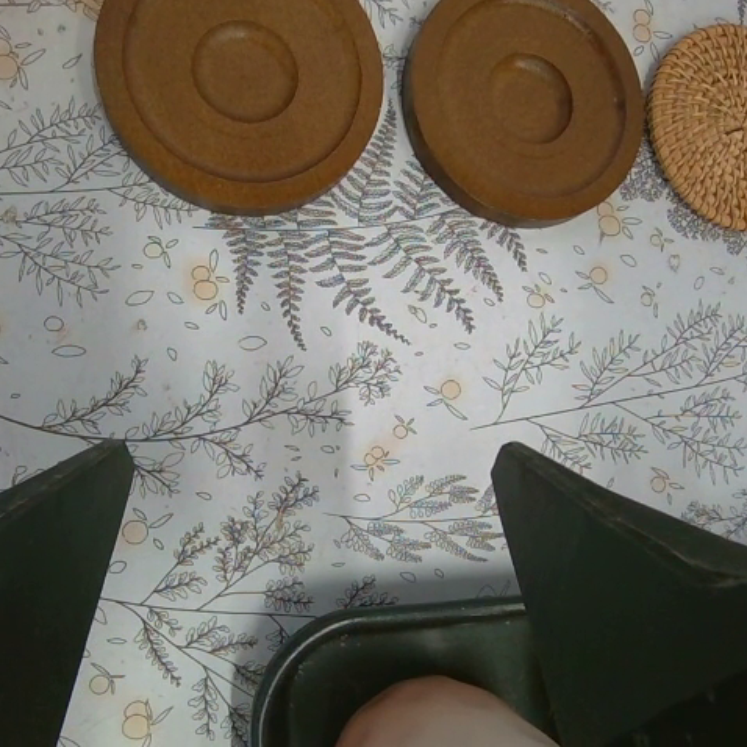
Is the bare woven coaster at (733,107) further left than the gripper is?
no
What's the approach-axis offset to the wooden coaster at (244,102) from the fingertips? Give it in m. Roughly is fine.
0.15 meters
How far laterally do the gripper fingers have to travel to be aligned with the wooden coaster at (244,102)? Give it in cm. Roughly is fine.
3 centimeters to the left
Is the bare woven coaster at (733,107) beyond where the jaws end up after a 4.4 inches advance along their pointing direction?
yes
